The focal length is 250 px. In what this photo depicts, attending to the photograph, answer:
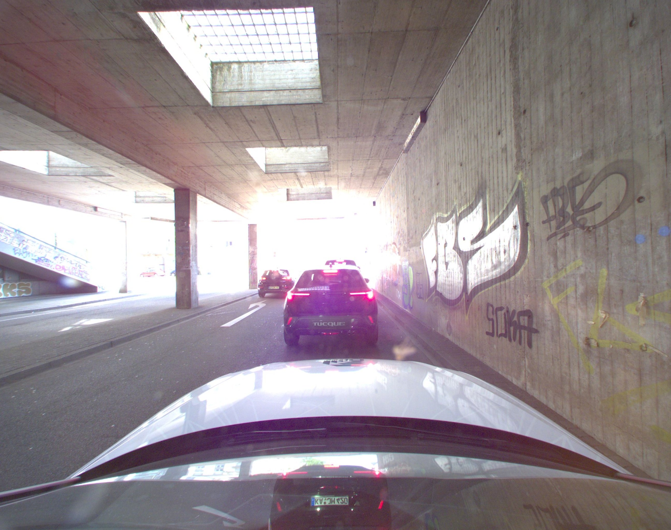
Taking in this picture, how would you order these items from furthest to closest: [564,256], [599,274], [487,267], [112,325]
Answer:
[112,325] → [487,267] → [564,256] → [599,274]

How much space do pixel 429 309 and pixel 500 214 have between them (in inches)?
118

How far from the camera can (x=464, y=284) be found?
13.6ft

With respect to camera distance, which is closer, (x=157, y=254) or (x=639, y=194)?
(x=639, y=194)

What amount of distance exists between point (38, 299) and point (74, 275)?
1966 millimetres

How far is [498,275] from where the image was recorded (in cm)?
321

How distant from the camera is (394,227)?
29.8ft

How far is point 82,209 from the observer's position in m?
13.0

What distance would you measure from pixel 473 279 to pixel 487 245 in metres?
0.62

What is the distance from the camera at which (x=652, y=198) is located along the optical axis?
1.64 metres

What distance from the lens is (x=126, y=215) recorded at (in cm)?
1568

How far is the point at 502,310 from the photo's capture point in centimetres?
318

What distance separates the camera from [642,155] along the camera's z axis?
1.69m

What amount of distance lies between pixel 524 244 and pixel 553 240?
35 cm

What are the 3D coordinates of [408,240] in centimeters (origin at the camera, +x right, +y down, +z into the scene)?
(198, -67, 732)

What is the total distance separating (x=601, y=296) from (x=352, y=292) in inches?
123

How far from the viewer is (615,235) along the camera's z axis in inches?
73.1

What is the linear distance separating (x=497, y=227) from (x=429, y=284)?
2697 mm

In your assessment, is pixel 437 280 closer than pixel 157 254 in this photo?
Yes

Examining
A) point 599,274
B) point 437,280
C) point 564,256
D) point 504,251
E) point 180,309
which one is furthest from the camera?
point 180,309

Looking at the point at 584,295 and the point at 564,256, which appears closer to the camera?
the point at 584,295

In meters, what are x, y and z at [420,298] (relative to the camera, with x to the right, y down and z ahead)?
(2.04, 0.88, 6.39)

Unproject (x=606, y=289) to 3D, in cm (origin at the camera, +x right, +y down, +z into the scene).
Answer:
(204, 20, 193)
